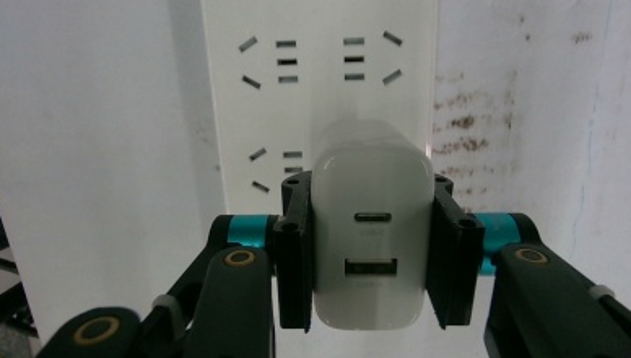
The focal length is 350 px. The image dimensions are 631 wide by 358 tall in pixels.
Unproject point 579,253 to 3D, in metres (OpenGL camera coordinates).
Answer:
(0.138, -0.039, -0.178)

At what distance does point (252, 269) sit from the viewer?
0.224ft

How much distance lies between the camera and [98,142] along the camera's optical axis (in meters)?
0.178

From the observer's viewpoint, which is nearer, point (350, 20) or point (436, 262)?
point (436, 262)

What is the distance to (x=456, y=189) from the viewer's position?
0.172 meters

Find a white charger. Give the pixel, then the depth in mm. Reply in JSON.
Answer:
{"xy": [371, 231], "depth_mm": 90}

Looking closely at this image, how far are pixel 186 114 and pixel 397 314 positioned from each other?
131mm

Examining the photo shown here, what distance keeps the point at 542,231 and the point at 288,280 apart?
6.08 inches

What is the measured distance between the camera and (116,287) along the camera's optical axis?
200 mm

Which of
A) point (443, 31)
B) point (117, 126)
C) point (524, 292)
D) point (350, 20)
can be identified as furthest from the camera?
point (117, 126)

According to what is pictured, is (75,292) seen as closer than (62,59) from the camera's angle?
No

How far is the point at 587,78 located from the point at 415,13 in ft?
0.303

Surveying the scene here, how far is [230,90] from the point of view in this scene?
139mm

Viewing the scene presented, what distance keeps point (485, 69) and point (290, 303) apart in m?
0.135

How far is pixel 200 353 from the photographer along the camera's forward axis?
0.159 feet

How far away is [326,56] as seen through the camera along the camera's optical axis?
0.435ft

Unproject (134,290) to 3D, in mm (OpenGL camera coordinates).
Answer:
(-102, -63, -200)

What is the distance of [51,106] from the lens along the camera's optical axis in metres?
0.174
